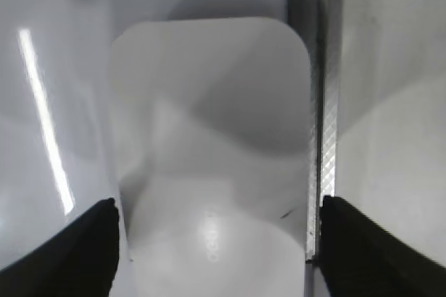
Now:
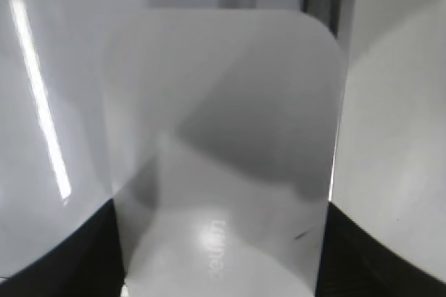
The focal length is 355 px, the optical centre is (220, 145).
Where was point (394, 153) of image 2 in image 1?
[407, 135]
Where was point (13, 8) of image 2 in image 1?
out of view
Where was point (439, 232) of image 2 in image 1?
out of view
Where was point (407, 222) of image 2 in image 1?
[426, 218]
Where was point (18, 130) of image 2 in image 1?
out of view
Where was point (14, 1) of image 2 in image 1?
out of view
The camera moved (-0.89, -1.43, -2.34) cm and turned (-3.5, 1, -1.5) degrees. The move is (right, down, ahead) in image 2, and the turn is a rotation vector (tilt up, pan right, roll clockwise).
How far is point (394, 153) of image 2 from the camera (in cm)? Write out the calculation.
Same point in image 1: (407, 135)
Lens distortion: small
Corrected for the turn = (407, 135) rotated by (3.5, -1, 1.5) degrees = (400, 118)
Disparity in y = 118 - 153 = -35 px
Pixels from centre = 118 - 145 = -27 px
Depth = (focal length × move down - pixels from centre × move ahead) / disparity = (355 × (-1.43) - (-27) × (-2.34)) / (-35) = (-507.65 - 63.18) / (-35) = -570.83 / (-35) = 16.3 cm
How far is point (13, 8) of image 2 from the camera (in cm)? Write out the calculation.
Same point in image 1: out of view, so can't triangulate
Depth by eye ≈ 14.1 cm
